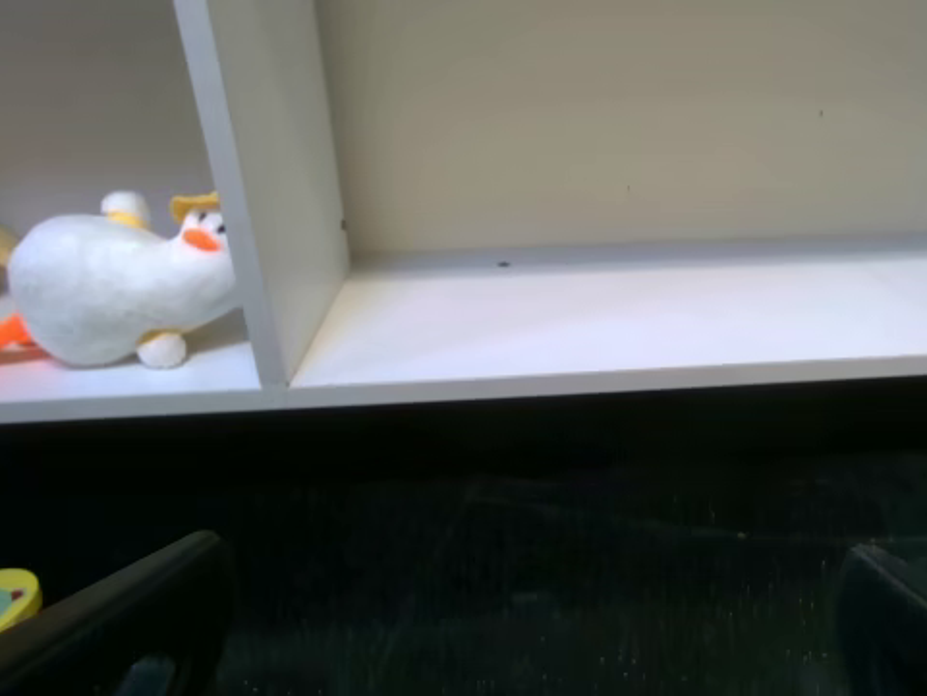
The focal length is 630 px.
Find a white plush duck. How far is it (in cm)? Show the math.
Location: (114, 287)
Opposite edges: (72, 215), (78, 364)
Span in pixels = √((78 - 72)² + (364 - 215)²) = 149 px
Real span ≈ 7.4 cm
Depth = focal length · real span / span in pixels = 630 · 7.4 / 149 = 31.3 cm
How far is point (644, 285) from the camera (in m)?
0.41
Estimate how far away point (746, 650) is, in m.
0.28
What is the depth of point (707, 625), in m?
0.29
